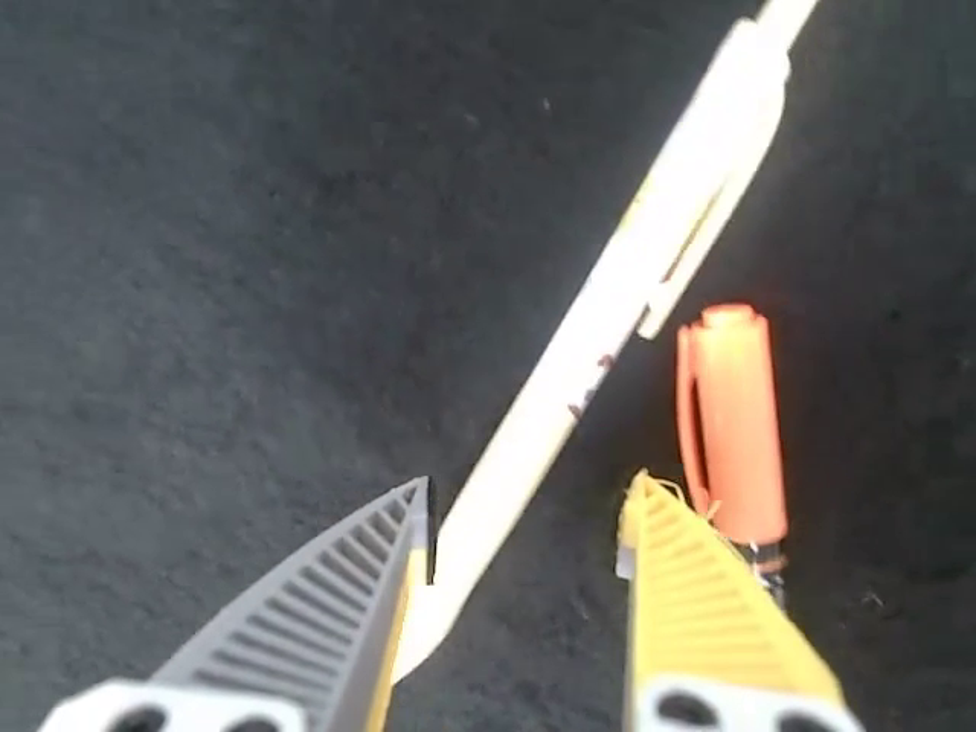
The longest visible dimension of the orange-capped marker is 5.0 cm.
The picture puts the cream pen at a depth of 13.4 cm.
